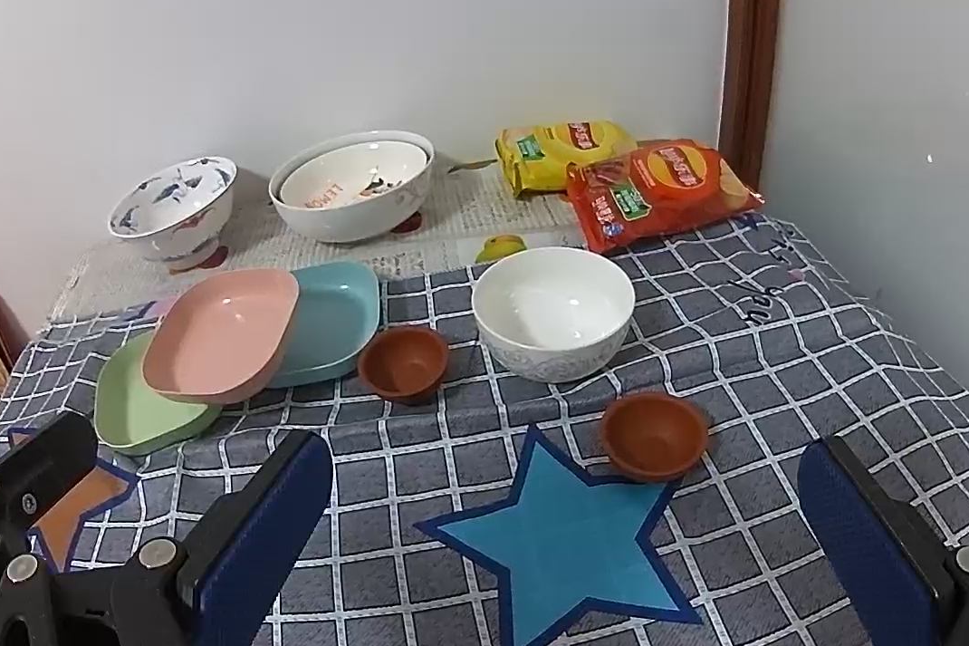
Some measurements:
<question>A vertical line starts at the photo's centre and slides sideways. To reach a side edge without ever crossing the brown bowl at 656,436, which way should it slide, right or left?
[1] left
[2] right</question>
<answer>1</answer>
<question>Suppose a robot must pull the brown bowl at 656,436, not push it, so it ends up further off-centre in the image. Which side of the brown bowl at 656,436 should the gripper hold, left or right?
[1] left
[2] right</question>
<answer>2</answer>
